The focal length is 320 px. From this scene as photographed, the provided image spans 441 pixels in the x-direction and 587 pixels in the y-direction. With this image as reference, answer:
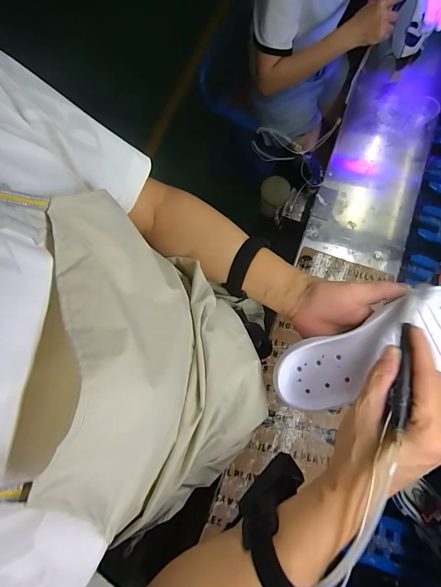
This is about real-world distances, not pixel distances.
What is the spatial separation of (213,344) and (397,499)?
0.527 meters

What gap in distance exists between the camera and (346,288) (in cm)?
34.4

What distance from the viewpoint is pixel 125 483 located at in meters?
0.250

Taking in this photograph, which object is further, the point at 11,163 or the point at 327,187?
the point at 327,187

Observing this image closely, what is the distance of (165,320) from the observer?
0.970 feet

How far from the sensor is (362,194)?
72.7 centimetres

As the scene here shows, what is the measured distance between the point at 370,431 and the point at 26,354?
0.248 meters

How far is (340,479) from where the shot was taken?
0.265 metres

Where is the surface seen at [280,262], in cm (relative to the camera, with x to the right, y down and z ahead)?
(7.9, -4.1, 39.6)

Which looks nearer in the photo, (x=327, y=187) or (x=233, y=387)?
(x=233, y=387)

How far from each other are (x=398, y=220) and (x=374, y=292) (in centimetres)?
48.3

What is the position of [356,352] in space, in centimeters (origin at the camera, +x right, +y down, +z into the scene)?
(15.0, 6.2, 34.3)

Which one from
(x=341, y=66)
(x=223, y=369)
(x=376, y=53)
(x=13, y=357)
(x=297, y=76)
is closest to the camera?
(x=13, y=357)

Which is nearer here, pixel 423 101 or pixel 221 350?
pixel 221 350

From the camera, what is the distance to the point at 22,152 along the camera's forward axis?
22.0 cm

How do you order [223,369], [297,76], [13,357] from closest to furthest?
1. [13,357]
2. [223,369]
3. [297,76]

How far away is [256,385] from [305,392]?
0.055m

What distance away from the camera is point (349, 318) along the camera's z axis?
0.352m

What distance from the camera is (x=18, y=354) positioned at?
19.6 centimetres

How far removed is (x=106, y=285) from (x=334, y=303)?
0.233 meters

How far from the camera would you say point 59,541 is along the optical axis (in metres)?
0.220

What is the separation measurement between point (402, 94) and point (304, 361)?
32.26 inches

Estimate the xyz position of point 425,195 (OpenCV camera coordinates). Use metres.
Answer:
(0.515, -0.246, 0.735)
